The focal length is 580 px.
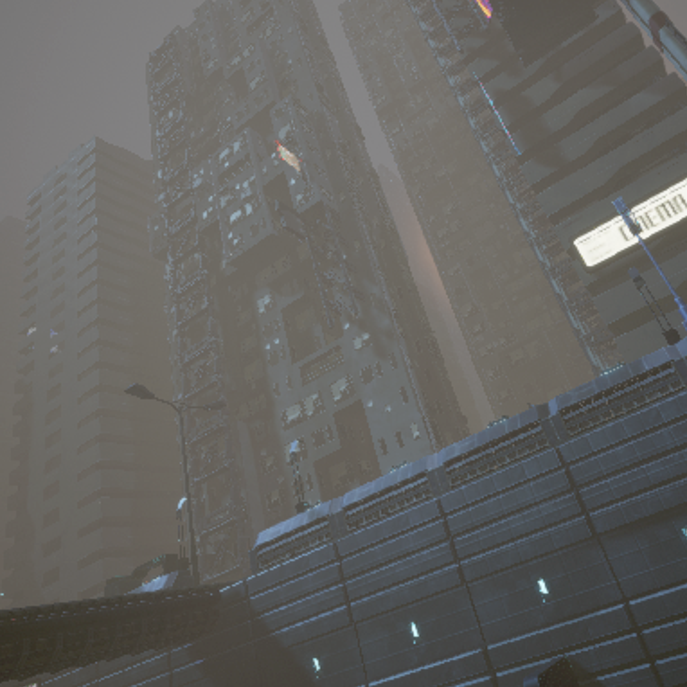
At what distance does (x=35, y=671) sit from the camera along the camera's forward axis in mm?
25986

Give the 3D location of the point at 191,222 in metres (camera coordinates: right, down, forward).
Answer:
(-16.40, -13.63, 63.60)

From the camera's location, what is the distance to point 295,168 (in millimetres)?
55209

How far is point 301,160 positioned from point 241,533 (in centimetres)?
3357

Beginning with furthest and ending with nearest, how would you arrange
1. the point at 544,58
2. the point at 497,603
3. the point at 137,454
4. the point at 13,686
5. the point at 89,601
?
the point at 137,454 → the point at 544,58 → the point at 13,686 → the point at 89,601 → the point at 497,603

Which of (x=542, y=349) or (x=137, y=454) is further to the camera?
(x=137, y=454)

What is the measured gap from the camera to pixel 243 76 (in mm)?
69179

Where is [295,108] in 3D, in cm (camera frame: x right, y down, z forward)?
(-483, -2452, 5792)

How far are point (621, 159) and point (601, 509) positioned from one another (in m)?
25.2

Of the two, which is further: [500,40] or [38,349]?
[38,349]

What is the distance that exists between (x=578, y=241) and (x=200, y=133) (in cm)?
5263

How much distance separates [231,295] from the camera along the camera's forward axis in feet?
199

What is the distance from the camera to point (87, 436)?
68.6m

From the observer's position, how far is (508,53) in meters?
44.1

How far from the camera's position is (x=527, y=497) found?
24.4 meters

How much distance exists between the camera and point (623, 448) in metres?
22.6

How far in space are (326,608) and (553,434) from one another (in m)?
13.6

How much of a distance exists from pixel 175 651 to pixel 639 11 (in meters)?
43.6

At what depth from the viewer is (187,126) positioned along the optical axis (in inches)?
2769

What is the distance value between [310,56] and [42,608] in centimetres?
5967

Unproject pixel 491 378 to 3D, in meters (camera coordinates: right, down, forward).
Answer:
(17.86, 3.86, 68.05)

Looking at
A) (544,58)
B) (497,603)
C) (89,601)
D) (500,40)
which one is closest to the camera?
(497,603)
